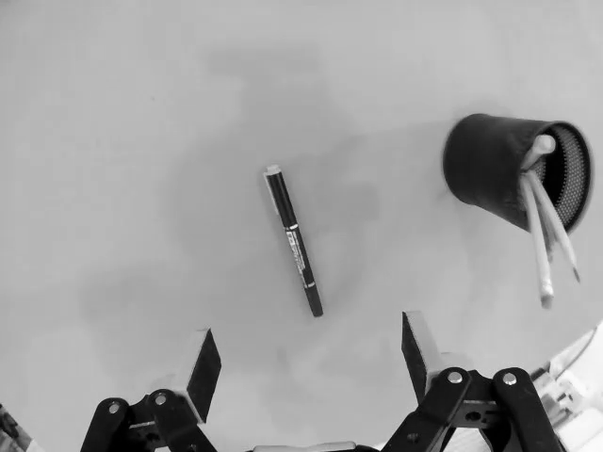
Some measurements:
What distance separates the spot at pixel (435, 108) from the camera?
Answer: About 25.2 cm.
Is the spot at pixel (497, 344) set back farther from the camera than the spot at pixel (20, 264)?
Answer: Yes.
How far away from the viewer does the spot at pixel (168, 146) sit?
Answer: About 23.7 cm.
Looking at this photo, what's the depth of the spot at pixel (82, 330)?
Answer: About 27.6 cm.
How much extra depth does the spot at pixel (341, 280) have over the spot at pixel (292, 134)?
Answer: About 4.3 cm.
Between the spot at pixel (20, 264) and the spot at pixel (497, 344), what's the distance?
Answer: About 51.9 cm.
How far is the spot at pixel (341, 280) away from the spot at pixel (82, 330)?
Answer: About 25.4 cm.
